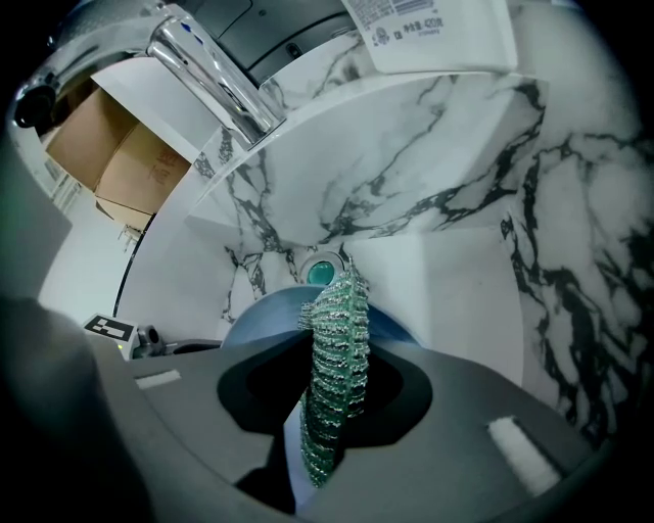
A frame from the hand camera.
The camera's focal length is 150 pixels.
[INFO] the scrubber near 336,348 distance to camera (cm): 7.4
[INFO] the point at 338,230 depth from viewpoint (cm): 16.4
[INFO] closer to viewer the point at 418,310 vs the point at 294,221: point at 418,310
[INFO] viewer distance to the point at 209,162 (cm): 17.7
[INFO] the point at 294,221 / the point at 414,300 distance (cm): 14.0
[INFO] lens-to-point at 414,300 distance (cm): 12.1
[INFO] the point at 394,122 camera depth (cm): 6.1
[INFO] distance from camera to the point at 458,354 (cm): 8.5
